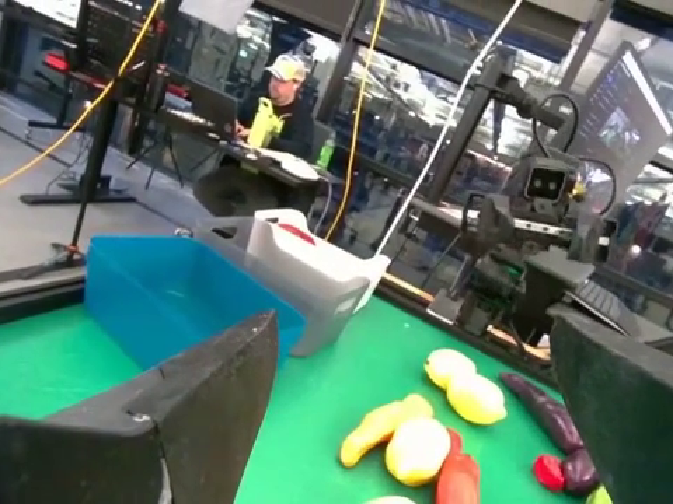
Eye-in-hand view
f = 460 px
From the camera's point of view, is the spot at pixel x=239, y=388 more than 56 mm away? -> Yes.
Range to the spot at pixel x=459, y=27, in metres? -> Depth: 3.107 m.
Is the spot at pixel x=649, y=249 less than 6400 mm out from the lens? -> Yes.
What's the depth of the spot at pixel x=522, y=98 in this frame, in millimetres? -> Approximately 1133 mm.
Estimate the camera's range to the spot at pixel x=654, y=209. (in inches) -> 119.1 in from the camera.
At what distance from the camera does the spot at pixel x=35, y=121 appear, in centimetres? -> Estimated at 342.3 cm.
